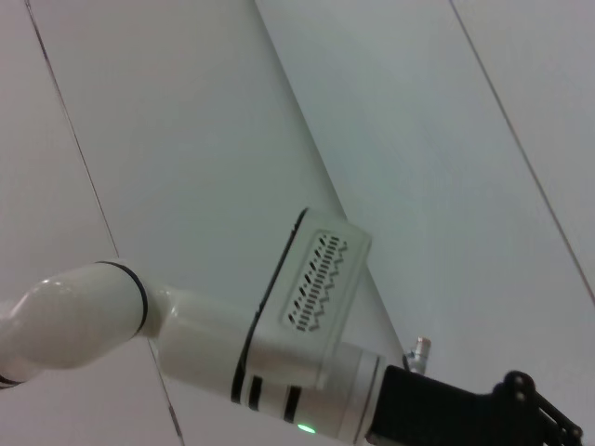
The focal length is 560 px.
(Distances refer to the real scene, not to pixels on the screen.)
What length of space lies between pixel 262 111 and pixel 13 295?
439 mm

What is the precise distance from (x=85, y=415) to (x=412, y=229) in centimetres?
49.0

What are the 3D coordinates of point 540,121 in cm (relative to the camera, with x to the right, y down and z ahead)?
(23.0, -10.1, 55.2)

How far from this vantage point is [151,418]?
75.1 cm

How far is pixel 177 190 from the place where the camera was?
2.738ft

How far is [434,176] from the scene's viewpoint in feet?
2.268

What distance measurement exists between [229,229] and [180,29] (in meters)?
0.322

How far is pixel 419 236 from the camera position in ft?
2.434

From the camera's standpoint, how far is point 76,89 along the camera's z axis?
0.831 meters

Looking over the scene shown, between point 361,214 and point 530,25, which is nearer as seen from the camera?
point 530,25

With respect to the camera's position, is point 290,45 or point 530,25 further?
point 290,45

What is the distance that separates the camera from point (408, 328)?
0.812m

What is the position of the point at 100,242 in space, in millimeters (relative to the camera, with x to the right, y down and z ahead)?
(-286, 24, 799)

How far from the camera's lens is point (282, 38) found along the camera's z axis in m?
0.900

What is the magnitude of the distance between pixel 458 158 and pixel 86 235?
51.3 cm

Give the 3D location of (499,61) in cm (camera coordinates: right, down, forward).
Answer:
(19.8, -16.5, 57.5)

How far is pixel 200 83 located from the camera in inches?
34.23

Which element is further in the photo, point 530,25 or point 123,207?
point 123,207

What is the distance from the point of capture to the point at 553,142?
0.546 m

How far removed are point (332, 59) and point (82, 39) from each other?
0.374 metres

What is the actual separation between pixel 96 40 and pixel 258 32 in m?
0.246
